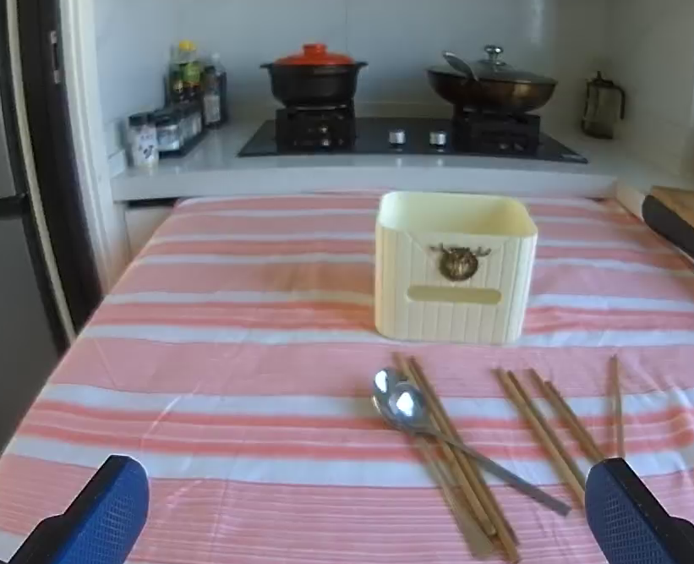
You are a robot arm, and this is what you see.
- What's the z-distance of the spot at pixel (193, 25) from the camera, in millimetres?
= 1326
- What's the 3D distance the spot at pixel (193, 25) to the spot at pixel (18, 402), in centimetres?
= 113.2
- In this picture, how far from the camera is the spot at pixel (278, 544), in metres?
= 0.323
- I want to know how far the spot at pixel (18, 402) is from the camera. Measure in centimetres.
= 114.3
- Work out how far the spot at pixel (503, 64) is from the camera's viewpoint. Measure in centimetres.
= 115.1
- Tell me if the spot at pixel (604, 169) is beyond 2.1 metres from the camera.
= no
